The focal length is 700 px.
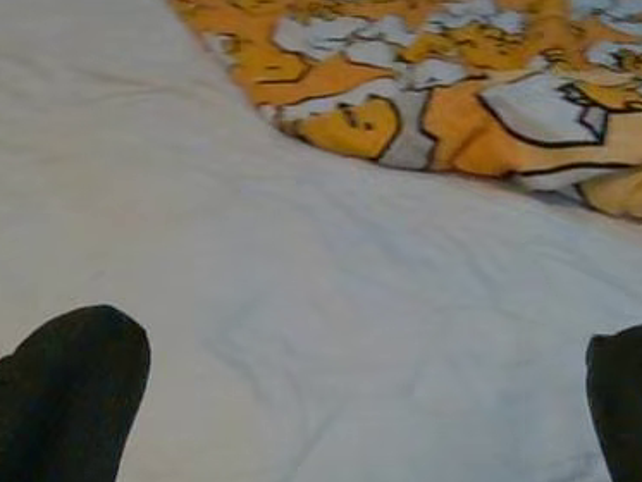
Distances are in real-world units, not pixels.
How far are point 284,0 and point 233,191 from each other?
0.552 m

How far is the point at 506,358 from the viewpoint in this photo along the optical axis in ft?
1.447

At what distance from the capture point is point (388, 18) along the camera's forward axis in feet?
3.213

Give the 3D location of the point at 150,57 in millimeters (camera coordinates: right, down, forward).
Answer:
(-207, -220, 869)

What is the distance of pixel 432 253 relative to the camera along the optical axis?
0.533 meters

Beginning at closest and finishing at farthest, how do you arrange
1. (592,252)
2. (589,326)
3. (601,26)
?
1. (589,326)
2. (592,252)
3. (601,26)

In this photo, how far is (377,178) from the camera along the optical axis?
0.633 m

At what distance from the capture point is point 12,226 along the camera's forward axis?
1.783ft

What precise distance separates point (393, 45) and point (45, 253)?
1.698 ft

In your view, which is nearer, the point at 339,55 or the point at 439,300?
the point at 439,300

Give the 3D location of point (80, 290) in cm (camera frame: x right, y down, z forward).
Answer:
(-16.5, 3.4, 47.9)

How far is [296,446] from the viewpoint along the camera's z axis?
37.7cm

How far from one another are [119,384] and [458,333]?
15.32 inches

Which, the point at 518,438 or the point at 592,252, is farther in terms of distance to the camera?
the point at 592,252

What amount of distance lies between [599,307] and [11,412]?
473 millimetres

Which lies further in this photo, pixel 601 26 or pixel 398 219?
pixel 601 26

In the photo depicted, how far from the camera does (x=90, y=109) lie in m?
0.738

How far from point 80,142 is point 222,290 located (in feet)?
0.909

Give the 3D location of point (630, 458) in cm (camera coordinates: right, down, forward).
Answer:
(3.9, 2.7, 8.6)

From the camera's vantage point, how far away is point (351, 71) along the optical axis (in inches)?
31.03

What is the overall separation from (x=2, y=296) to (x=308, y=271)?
0.689 feet

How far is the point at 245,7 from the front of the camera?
3.341 feet

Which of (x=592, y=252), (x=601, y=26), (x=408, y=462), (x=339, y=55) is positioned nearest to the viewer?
(x=408, y=462)
